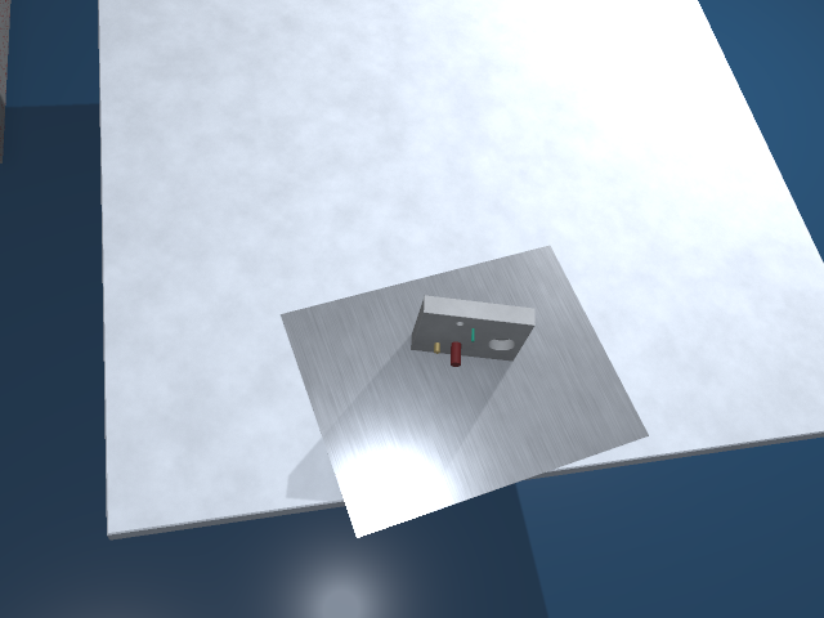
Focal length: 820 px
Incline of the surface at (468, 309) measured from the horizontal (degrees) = 0
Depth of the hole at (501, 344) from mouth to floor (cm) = 1.6
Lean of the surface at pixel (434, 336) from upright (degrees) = 0
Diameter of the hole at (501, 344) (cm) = 3.8
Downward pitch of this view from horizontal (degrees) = 60
